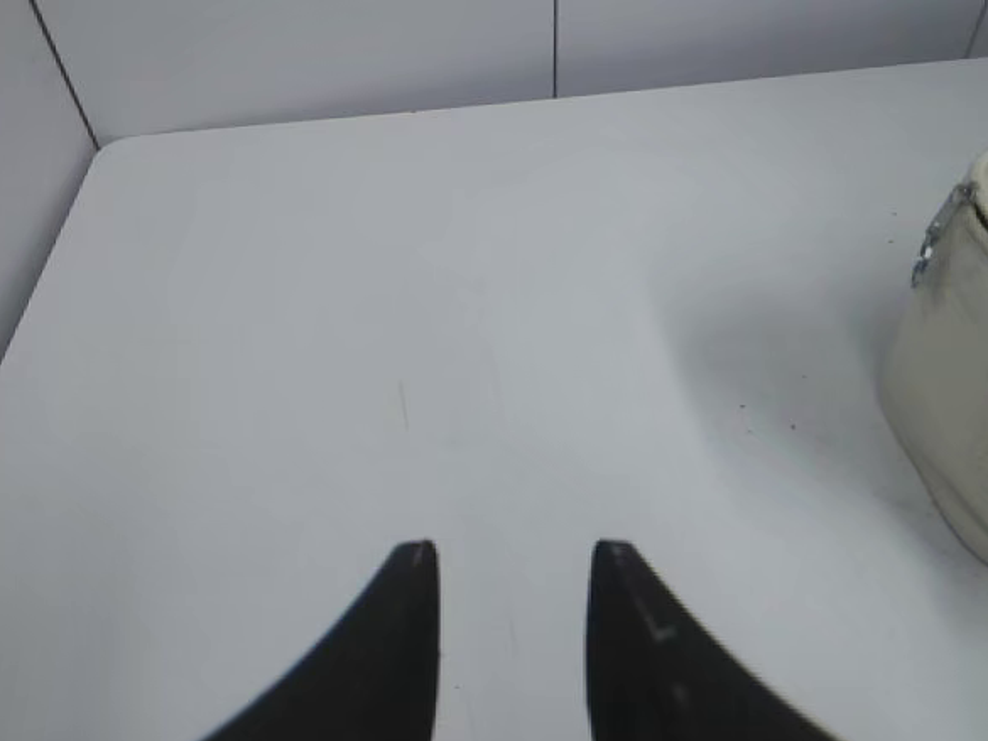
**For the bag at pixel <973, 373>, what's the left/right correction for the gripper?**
right by 200 mm

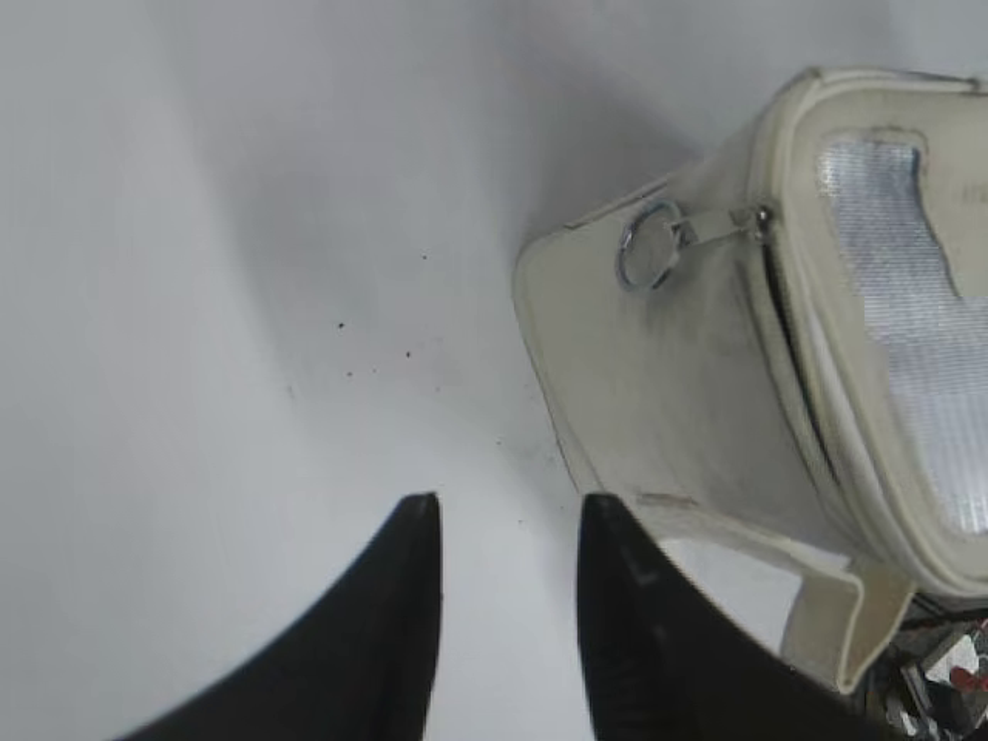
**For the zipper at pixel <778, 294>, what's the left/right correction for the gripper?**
right by 68 mm

